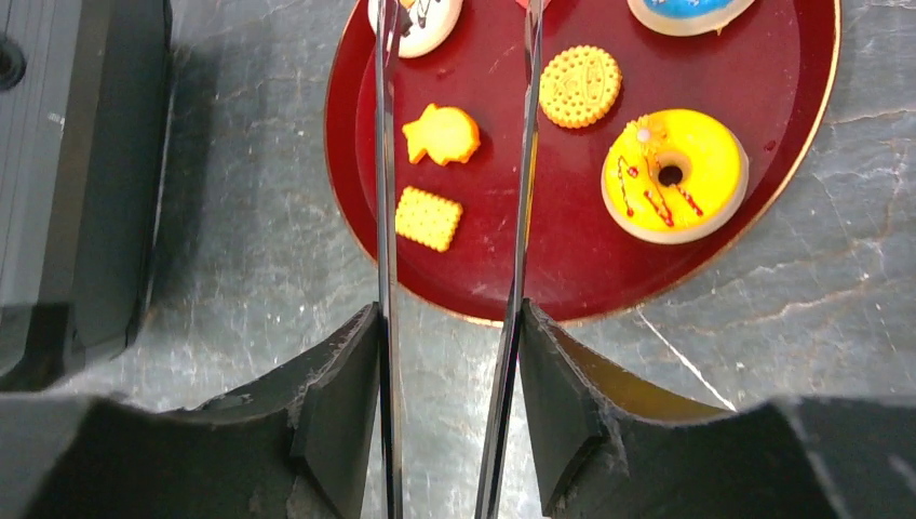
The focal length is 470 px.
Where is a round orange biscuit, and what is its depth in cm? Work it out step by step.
Pixel: (580, 78)
Edges: (548, 117), (610, 55)
Size in pixels = sqrt((610 - 548)**2 + (117 - 55)**2) = 88 px
Actual size ~ 4.8 cm
Distance = focal length * actual size / size in pixels = 470 * 4.8 / 88 = 25.6 cm
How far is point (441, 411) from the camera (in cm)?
30.3
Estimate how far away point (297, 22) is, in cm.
40.5
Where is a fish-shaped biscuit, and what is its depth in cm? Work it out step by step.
Pixel: (443, 134)
Edges: (437, 105), (445, 164)
Size in pixels = sqrt((445 - 437)**2 + (164 - 105)**2) = 60 px
Actual size ~ 3.9 cm
Distance = focal length * actual size / size in pixels = 470 * 3.9 / 60 = 30.6 cm
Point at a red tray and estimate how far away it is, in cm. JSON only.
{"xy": [752, 75], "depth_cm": 24.4}
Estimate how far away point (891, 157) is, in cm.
21.8
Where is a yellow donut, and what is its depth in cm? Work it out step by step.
Pixel: (675, 162)
Edges: (675, 109), (675, 243)
Size in pixels = 243 - 109 = 134 px
Actual size ~ 6.7 cm
Distance = focal length * actual size / size in pixels = 470 * 6.7 / 134 = 23.5 cm
